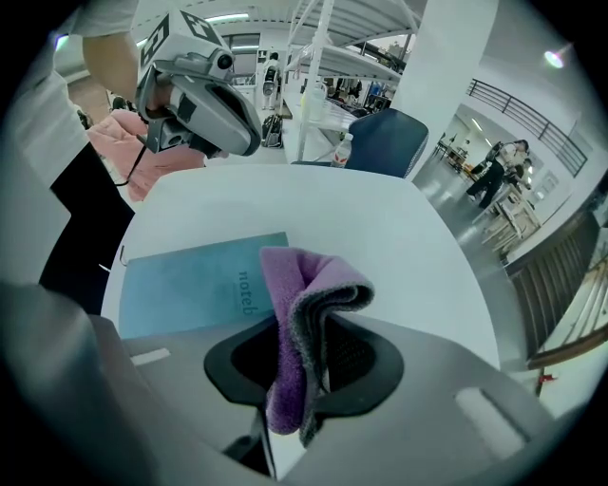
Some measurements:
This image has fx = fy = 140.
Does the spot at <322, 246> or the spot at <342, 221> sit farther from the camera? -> the spot at <342, 221>
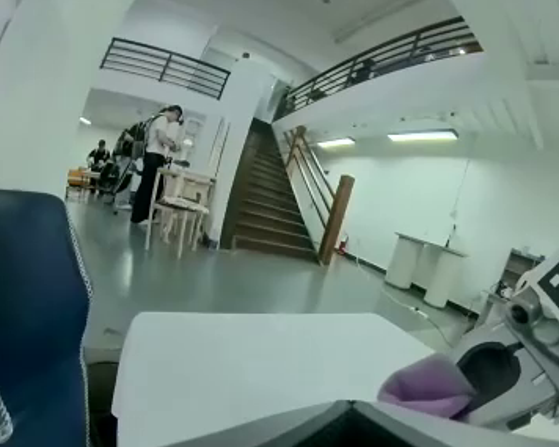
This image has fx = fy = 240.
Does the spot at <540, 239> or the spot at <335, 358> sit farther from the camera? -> the spot at <540, 239>
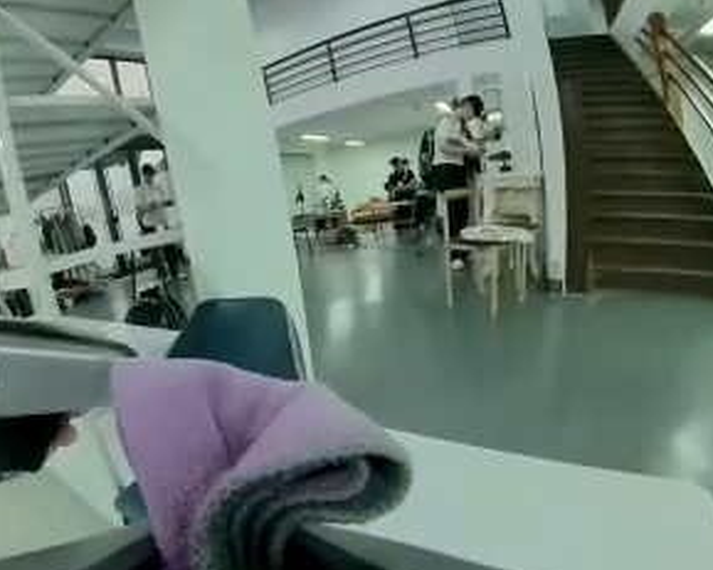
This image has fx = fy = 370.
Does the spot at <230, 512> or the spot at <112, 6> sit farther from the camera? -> the spot at <112, 6>
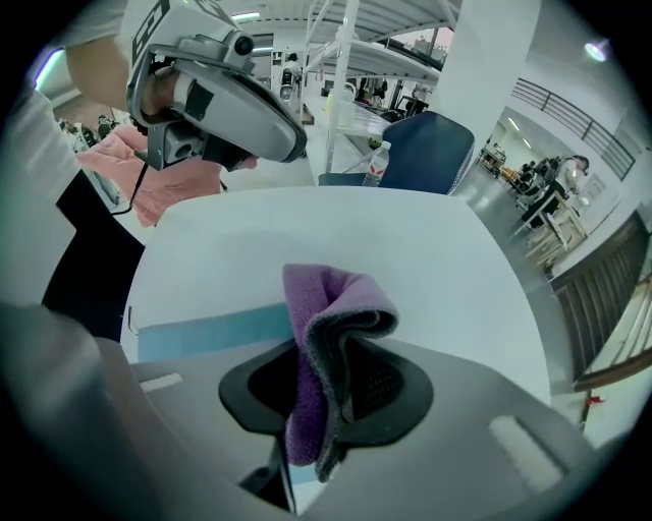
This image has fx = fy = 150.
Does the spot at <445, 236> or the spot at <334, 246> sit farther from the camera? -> the spot at <445, 236>
